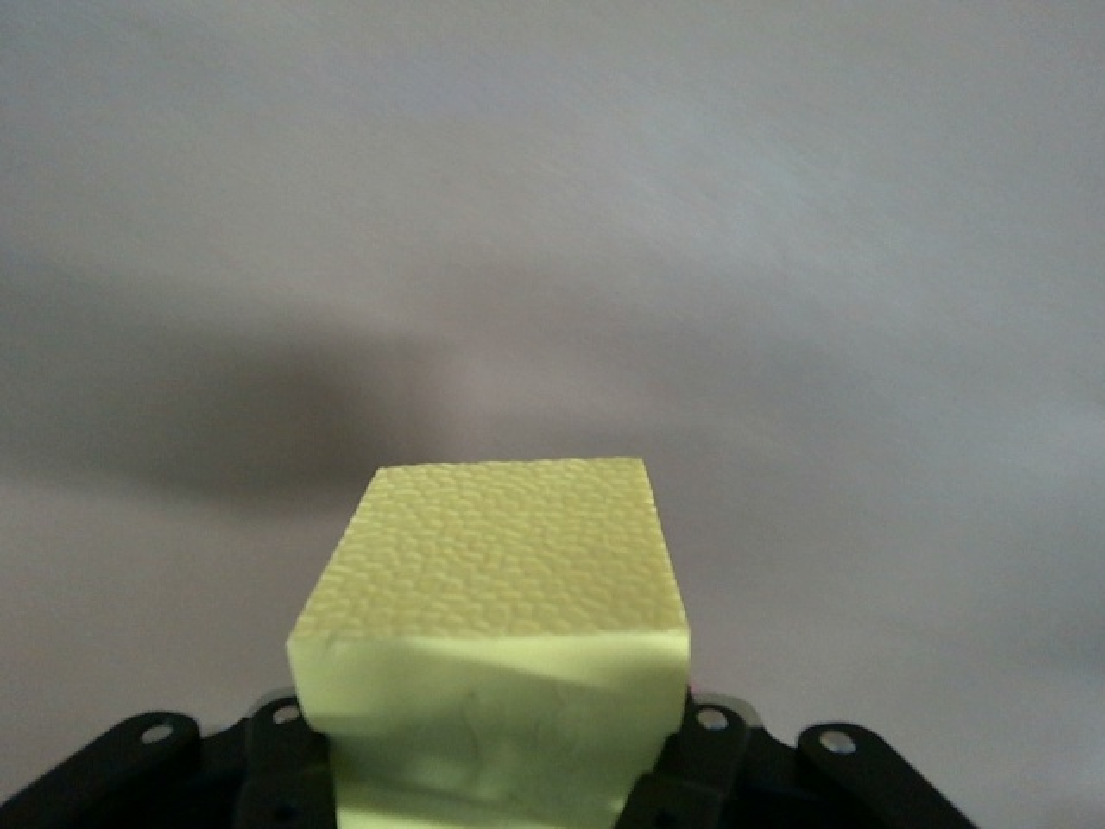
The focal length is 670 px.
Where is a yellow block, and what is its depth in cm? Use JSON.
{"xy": [489, 646], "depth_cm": 9.7}
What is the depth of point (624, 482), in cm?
13.8
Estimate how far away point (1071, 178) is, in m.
0.253
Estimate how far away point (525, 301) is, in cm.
22.9
